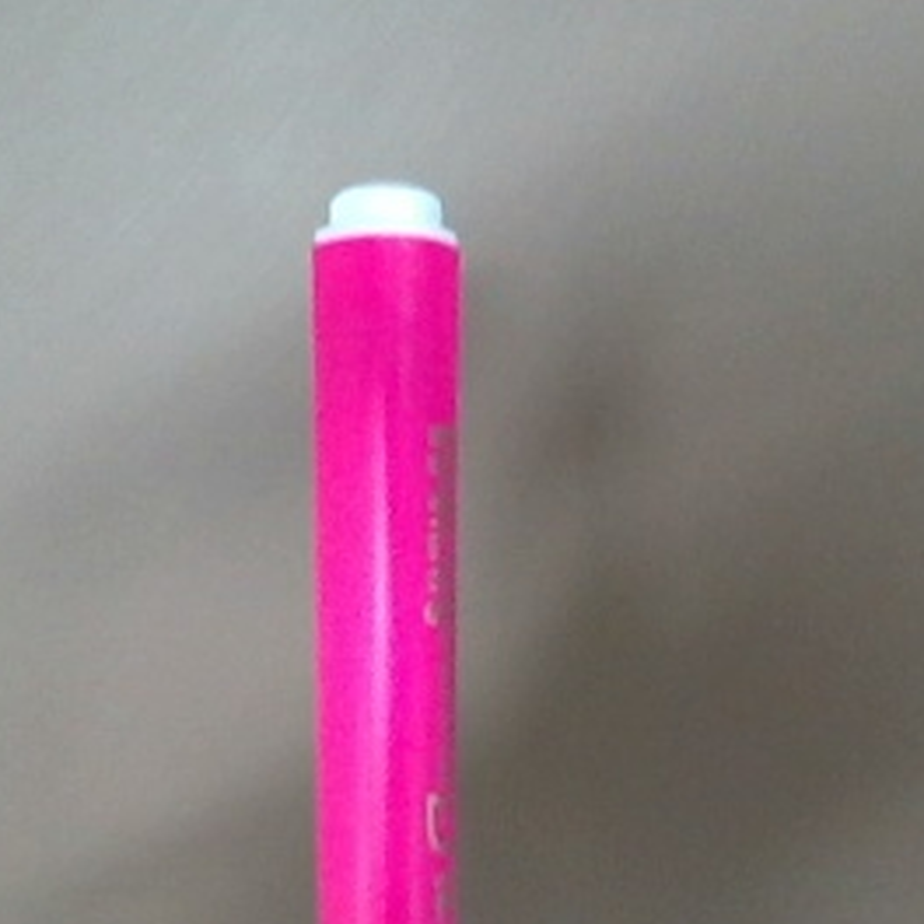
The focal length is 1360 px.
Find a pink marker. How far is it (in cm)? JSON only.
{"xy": [390, 264], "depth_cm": 12.6}
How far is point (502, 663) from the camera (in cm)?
24.6
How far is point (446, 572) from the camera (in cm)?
13.5
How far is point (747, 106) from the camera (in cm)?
21.6
